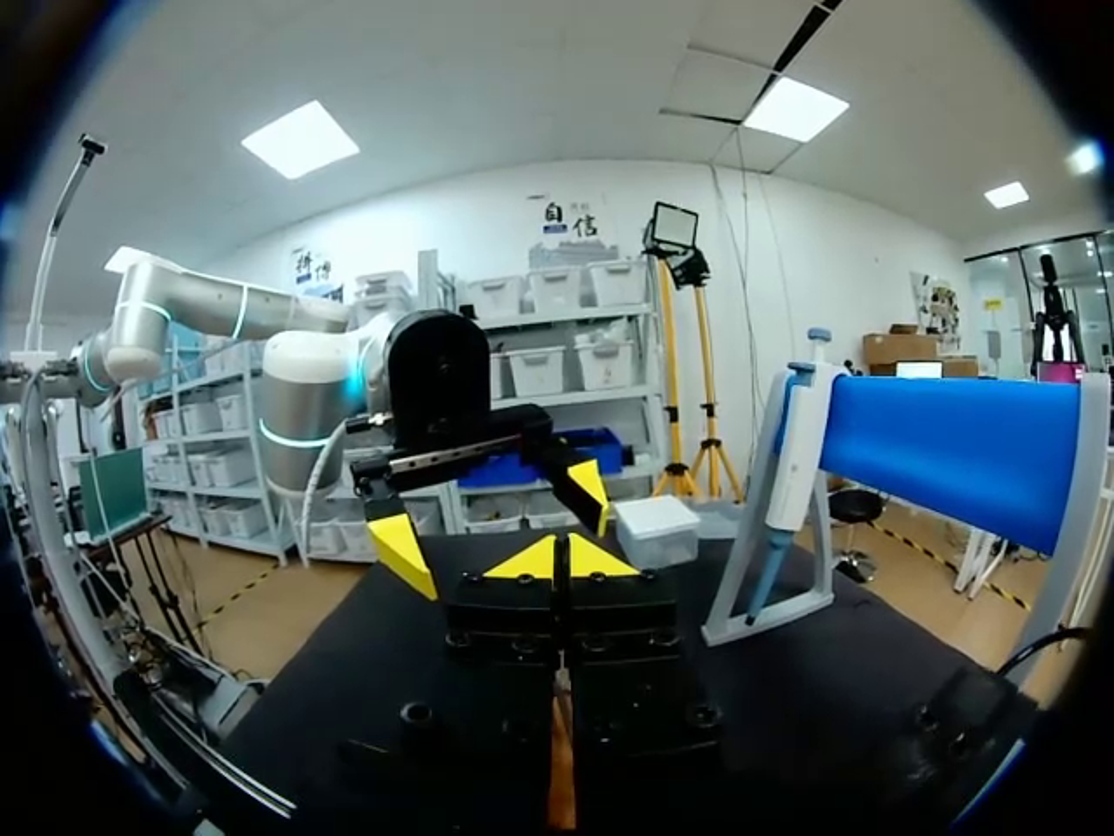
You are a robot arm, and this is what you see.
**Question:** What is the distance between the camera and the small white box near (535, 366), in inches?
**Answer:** ~71.7 inches

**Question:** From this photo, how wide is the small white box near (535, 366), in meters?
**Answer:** ~0.253 meters

